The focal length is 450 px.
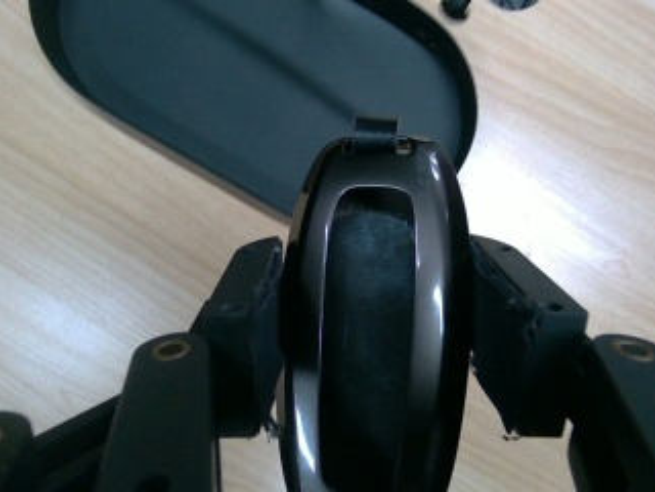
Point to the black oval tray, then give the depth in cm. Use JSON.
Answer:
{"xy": [238, 83], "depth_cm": 30.4}

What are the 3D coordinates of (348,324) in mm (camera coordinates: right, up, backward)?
(4, -15, -84)

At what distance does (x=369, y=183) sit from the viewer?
0.087 metres

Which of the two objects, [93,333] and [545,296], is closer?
[545,296]

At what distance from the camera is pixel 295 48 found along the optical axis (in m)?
0.301

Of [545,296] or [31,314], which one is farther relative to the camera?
[31,314]

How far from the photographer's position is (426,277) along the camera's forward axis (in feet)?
0.271

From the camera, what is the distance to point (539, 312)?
69 millimetres

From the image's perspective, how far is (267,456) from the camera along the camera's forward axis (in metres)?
0.319

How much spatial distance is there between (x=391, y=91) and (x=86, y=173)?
8.60 inches

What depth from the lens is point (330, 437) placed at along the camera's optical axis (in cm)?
8.4

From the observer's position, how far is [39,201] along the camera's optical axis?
0.313 metres

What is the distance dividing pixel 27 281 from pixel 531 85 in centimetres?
37.7

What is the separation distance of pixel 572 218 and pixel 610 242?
32 mm

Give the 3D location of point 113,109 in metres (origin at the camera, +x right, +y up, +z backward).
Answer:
(-0.147, 0.094, -0.307)

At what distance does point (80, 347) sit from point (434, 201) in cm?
31.5

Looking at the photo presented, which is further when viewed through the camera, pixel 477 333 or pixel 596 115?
pixel 596 115

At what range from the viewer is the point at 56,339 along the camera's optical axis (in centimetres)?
31.7
